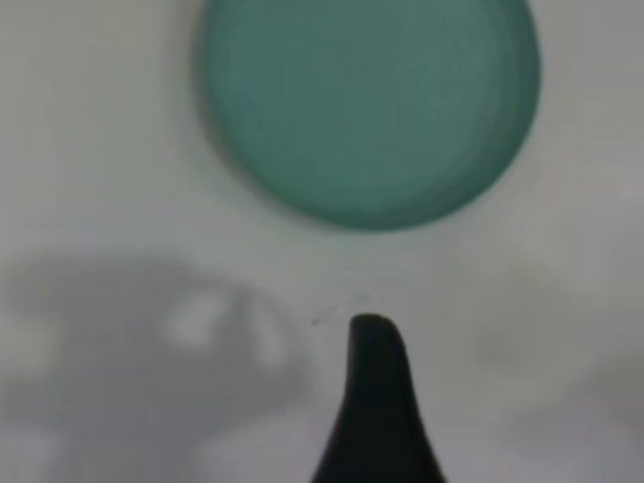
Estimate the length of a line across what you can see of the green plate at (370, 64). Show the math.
Physical span ~ 20.7 cm
Edge pixels: (201, 62), (539, 62)
Apparent span = 539 - 201 = 338 px
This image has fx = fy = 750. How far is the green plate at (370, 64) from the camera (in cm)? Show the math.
Depth = focal length * physical span / apparent span = 750 * 20.7 / 338 = 45.9 cm
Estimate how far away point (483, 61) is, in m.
0.460
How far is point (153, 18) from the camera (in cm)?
43.7
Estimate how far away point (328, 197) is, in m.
0.434
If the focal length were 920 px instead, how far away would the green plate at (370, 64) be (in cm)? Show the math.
Depth = focal length * physical span / apparent span = 920 * 20.7 / 338 = 56.3 cm
